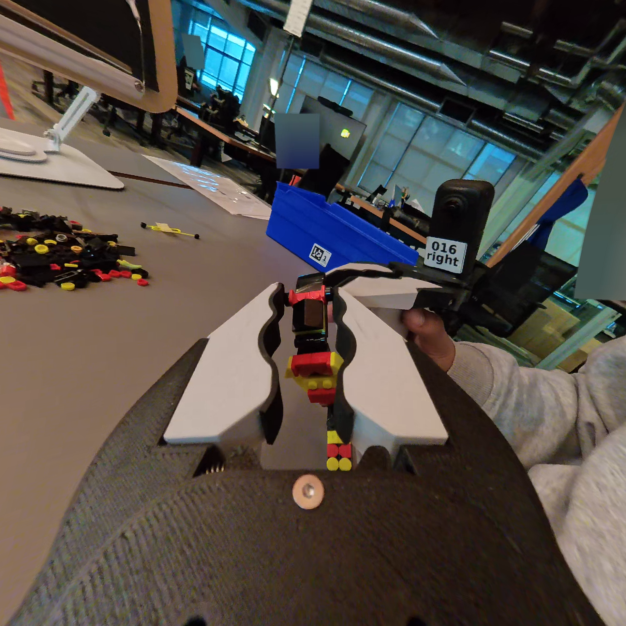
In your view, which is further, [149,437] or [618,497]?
[618,497]

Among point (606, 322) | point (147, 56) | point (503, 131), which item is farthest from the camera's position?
point (503, 131)

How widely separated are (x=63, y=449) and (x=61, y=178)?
0.378m

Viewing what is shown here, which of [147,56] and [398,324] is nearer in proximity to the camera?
[398,324]

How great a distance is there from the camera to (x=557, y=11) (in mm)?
2697

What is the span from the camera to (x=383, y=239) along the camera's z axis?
2.035 feet

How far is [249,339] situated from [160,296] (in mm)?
204

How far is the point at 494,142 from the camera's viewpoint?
4928mm

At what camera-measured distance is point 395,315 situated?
0.200 meters

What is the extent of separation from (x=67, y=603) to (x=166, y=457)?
0.023 meters

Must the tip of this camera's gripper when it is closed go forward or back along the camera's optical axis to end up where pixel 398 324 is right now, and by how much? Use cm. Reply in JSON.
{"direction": "forward", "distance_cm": 5.5}

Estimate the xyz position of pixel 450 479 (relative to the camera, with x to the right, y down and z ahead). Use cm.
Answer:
(2.9, 3.5, 5.6)

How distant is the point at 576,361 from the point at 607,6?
141.32 inches

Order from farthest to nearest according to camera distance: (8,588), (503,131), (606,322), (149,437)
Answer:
1. (503,131)
2. (606,322)
3. (8,588)
4. (149,437)

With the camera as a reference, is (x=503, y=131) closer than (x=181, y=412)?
No

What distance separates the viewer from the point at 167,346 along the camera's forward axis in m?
0.209

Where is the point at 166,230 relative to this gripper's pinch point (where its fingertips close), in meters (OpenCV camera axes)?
(-0.198, -0.097, 0.202)

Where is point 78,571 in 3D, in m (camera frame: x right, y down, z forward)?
(-0.039, 0.043, 0.044)

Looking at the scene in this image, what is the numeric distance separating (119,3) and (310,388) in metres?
0.491

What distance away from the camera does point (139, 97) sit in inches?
13.57

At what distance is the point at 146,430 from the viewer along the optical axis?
0.213 feet

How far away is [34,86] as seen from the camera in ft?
10.565

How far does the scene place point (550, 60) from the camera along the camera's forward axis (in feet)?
10.136

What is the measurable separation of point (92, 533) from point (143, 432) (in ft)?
0.065

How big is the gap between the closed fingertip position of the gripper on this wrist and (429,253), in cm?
17.0

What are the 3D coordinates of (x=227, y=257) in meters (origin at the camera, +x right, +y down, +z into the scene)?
(-0.126, -0.082, 0.385)

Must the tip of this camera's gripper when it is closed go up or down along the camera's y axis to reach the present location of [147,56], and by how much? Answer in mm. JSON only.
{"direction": "up", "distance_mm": 322}
